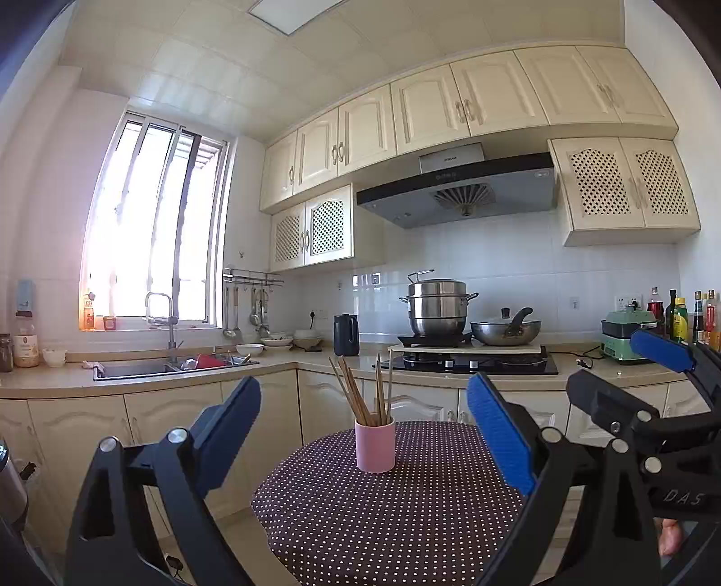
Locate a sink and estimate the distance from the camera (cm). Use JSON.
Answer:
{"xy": [134, 368], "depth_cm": 99.1}

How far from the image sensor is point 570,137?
78.4cm

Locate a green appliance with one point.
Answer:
(626, 333)

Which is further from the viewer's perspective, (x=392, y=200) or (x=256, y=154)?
(x=256, y=154)

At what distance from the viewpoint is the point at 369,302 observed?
179.4cm

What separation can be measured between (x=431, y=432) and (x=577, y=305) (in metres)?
1.02

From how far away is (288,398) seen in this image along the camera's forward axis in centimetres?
125.8

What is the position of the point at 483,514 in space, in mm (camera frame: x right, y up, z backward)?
(187, -331, -305)

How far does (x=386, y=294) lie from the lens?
171.8 centimetres

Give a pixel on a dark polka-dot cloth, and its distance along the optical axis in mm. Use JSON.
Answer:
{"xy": [405, 518], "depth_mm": 328}

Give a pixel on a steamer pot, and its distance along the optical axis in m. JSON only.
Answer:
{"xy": [437, 307], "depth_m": 1.135}

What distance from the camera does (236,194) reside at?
1.66 m

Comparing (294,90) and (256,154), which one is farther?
(256,154)

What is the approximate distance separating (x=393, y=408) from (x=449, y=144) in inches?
45.09

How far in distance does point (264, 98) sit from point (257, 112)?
0.16m

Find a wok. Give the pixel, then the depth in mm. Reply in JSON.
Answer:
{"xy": [504, 331], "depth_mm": 927}

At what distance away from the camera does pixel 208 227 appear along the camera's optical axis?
5.205ft

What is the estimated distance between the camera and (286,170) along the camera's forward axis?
1.66 metres

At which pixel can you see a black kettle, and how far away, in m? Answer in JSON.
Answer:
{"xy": [345, 335], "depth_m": 1.478}

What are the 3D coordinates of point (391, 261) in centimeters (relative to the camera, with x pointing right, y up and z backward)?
(17.7, 24.7, -169.3)

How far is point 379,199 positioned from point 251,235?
1028 mm

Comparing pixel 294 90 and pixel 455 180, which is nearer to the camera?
pixel 455 180

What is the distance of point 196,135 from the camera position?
4.651 feet
